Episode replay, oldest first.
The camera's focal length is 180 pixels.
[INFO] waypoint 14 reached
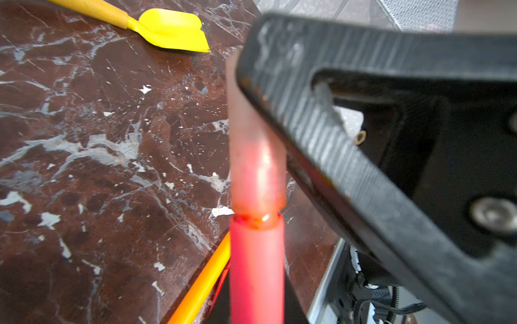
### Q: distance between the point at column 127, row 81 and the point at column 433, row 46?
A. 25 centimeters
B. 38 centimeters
A

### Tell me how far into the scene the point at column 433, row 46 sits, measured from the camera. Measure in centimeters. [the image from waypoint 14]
4 centimeters

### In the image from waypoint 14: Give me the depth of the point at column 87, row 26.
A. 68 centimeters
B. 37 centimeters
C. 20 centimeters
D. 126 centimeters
C

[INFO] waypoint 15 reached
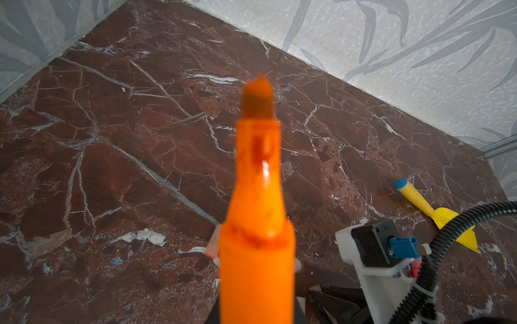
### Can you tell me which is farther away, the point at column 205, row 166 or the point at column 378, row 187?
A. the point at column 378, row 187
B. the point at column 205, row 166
A

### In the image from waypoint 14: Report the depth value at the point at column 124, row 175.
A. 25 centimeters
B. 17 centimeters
B

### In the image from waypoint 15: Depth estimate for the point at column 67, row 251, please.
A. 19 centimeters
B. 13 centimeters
A

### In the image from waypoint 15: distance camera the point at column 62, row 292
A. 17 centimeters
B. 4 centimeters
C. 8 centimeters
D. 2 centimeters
A

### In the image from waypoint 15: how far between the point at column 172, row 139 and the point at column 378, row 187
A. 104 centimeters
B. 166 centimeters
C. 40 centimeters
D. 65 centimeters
C

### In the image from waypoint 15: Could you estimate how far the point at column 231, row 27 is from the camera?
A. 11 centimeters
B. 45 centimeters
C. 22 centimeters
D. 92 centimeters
B

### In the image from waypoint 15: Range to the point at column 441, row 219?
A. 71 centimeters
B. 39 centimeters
B

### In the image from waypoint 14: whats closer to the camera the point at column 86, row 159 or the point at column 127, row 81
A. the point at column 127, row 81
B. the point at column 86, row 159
B

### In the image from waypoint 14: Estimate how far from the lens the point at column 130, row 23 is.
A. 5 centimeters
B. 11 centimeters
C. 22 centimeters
C

